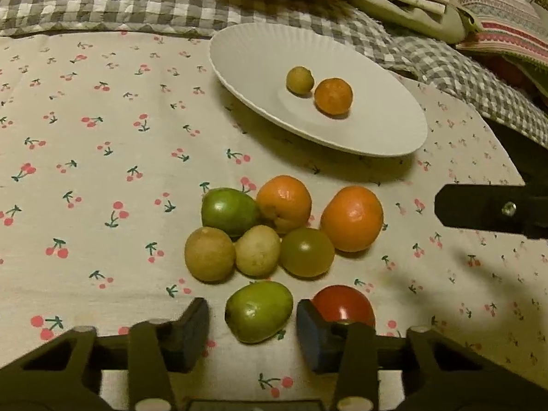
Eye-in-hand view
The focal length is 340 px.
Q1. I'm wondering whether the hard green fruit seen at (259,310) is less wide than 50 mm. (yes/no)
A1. yes

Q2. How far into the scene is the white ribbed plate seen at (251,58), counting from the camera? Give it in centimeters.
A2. The white ribbed plate seen at (251,58) sits about 30.8 cm away.

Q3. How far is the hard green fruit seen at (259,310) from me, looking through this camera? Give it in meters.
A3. 0.149 m.

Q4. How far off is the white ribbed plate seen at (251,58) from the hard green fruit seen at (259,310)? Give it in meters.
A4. Somewhere around 0.256 m.

